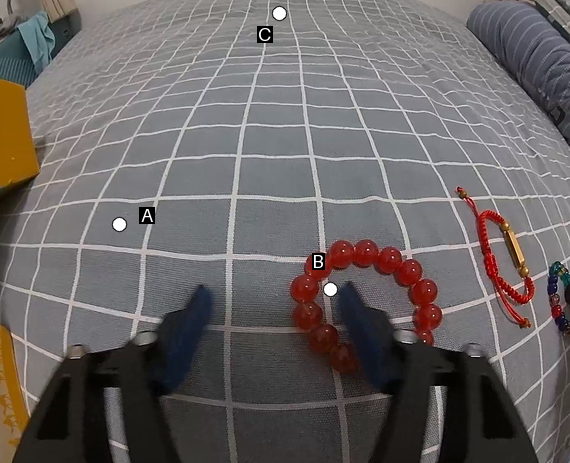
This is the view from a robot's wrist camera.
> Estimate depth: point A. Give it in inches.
5.3 inches
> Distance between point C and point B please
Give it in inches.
24.0 inches
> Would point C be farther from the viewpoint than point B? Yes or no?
yes
